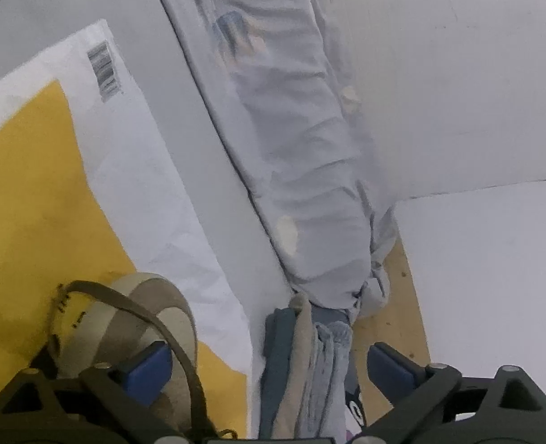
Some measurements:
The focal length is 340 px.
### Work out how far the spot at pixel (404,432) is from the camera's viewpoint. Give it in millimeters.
58

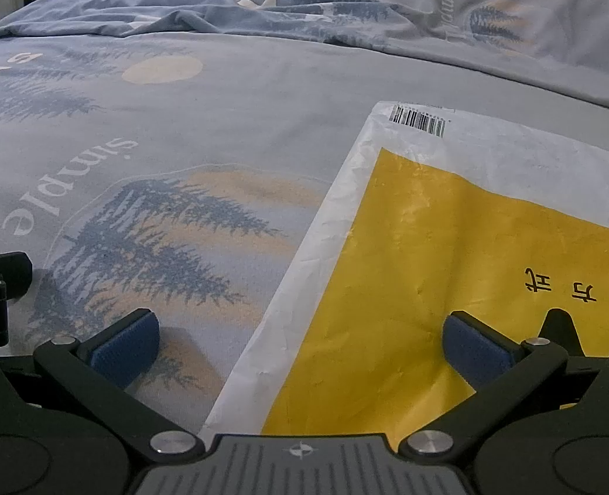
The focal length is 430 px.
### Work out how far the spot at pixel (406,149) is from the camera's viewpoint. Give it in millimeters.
225

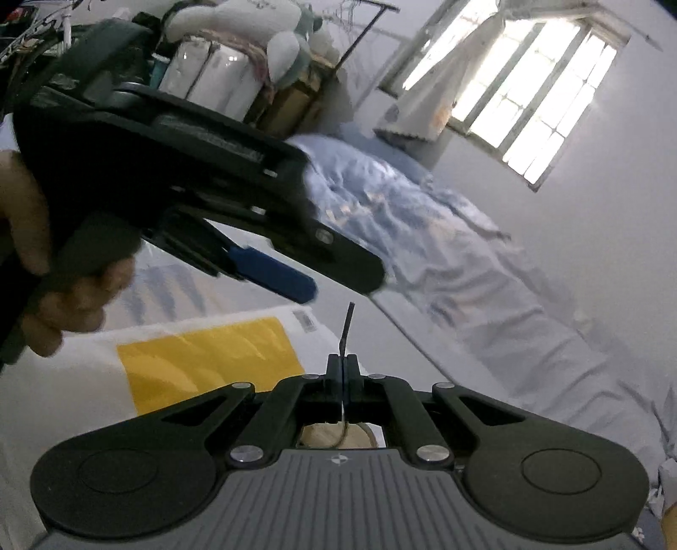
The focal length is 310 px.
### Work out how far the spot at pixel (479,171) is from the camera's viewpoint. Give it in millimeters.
1232

